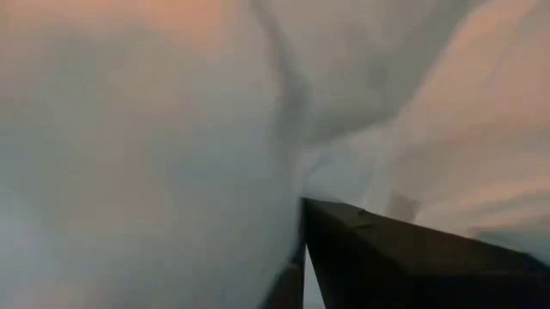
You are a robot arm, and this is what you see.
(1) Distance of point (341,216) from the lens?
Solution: roughly 8 cm
